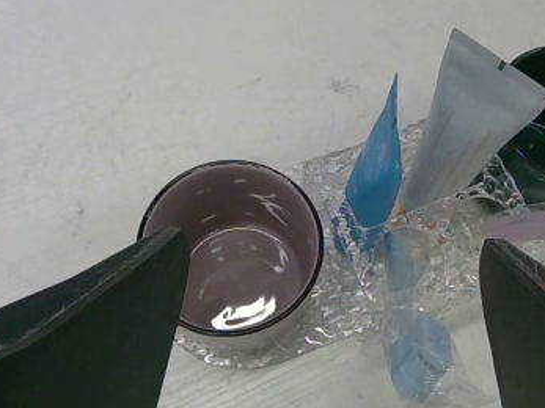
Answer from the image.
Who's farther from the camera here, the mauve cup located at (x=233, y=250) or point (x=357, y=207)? the mauve cup located at (x=233, y=250)
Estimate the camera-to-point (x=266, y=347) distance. roughly 372 millimeters
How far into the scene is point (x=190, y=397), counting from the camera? roughly 366 millimeters
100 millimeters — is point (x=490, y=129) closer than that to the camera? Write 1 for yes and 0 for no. 0
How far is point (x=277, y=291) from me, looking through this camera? roughly 371 millimeters
